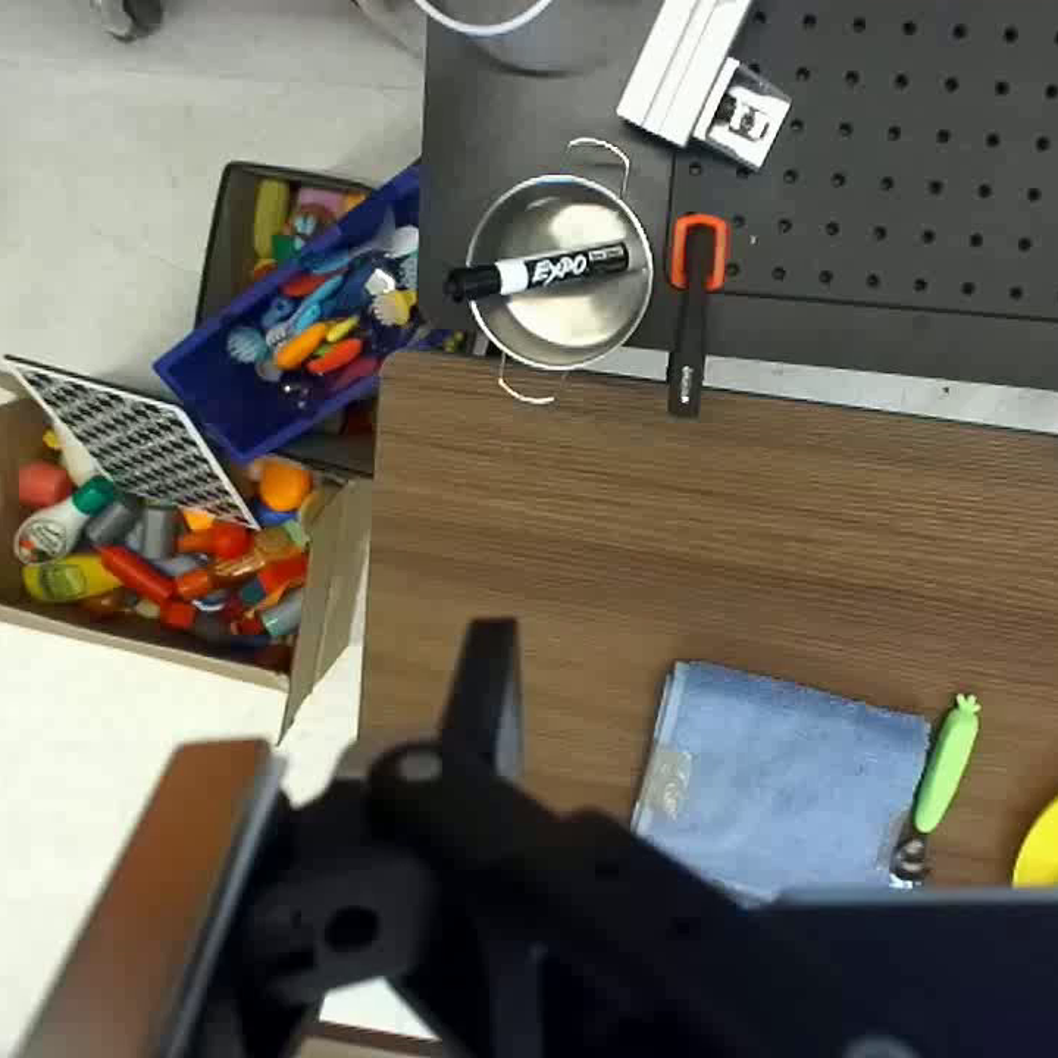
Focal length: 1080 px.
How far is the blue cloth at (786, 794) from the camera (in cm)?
69.8
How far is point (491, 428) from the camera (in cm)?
67.5
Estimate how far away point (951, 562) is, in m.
0.678
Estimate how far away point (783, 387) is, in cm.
130.9
